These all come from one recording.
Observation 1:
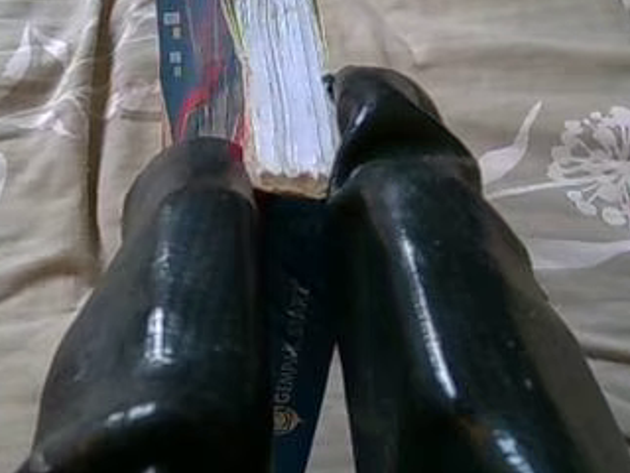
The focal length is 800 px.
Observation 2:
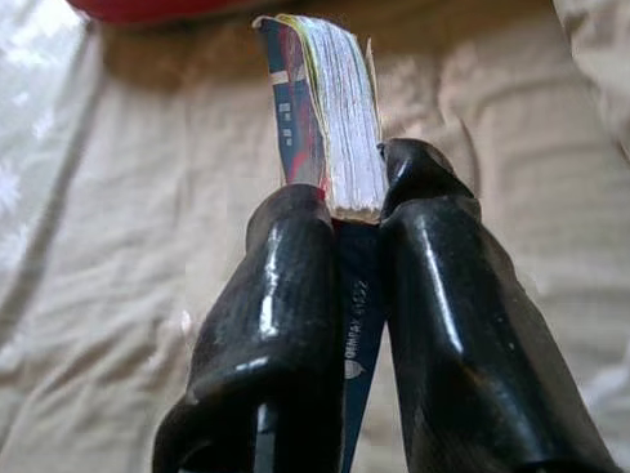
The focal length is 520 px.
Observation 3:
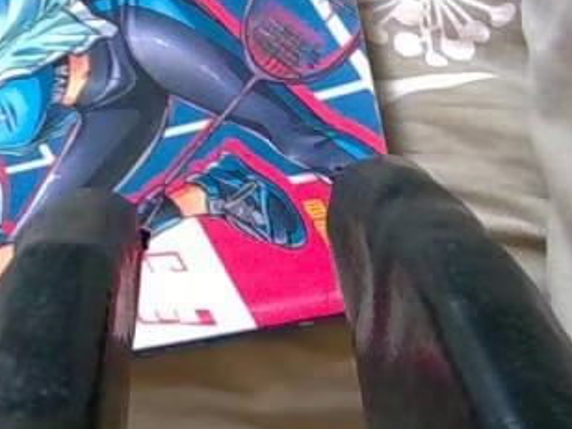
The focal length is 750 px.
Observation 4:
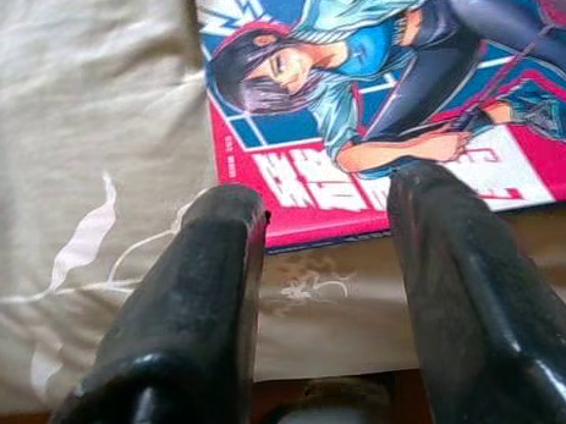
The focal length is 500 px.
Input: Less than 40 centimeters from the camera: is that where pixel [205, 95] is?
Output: Yes.
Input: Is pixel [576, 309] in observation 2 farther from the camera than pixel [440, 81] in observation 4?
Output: Yes.
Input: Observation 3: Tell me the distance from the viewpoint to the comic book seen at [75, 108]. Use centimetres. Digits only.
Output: 25.1
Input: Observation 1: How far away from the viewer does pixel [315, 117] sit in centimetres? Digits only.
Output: 8.9
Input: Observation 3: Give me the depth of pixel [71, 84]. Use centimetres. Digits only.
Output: 25.2
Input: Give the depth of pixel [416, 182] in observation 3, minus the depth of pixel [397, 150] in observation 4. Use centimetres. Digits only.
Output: -13.2
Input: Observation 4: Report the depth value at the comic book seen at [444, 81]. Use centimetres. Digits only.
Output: 22.5
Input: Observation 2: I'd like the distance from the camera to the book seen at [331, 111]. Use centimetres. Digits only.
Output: 9.7
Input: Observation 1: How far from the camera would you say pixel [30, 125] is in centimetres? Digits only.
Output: 39.2
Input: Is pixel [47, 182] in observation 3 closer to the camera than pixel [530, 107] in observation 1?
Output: Yes.
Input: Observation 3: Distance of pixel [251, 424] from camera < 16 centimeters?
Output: No.
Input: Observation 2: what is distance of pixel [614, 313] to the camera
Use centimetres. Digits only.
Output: 31.6
